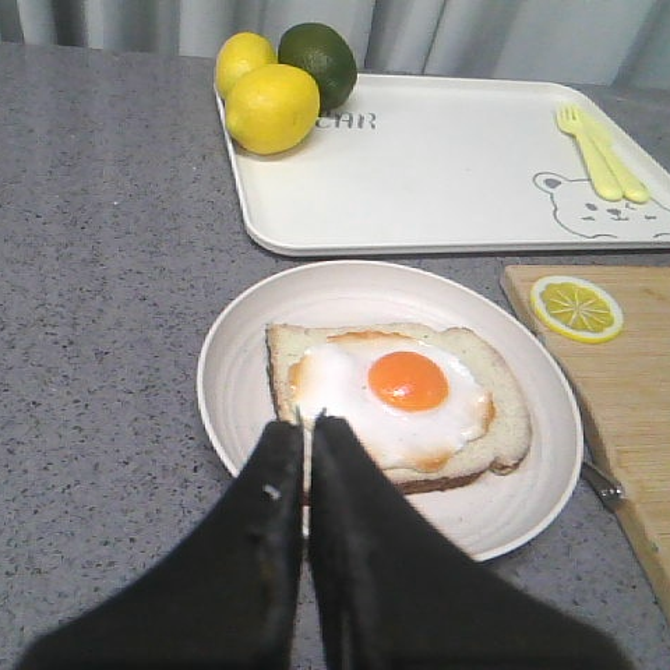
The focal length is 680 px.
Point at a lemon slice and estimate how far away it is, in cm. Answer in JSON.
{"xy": [572, 306], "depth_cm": 43.4}
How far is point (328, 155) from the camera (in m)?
0.56
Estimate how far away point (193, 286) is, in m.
0.42
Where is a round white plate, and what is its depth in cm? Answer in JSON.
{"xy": [492, 515], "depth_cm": 32.1}
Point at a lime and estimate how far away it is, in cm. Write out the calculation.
Pixel: (311, 48)
Opposite edges: (292, 28), (350, 94)
Size in pixels = √((350 − 292)² + (94 − 28)²) = 88 px
Physical size ≈ 7.6 cm
Depth = focal length × physical size ÷ size in pixels = 680 × 7.6 ÷ 88 = 58.7 cm
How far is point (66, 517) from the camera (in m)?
0.30
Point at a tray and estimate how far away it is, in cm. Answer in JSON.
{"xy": [430, 164], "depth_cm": 57.7}
